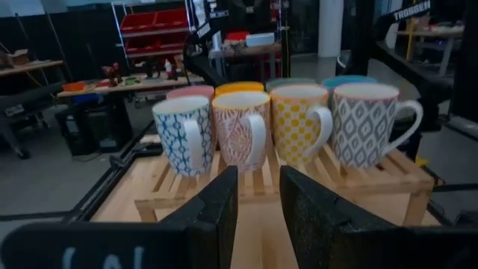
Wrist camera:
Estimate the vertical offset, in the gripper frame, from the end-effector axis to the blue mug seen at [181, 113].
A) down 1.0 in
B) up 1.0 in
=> A
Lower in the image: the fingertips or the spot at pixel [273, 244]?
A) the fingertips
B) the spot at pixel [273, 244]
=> B
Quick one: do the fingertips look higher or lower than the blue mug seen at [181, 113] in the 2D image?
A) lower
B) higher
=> A
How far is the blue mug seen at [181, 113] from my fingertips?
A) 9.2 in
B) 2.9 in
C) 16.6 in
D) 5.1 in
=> A
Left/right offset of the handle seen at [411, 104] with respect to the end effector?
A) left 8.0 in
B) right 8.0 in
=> B
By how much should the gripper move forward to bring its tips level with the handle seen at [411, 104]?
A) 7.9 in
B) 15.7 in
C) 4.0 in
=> A
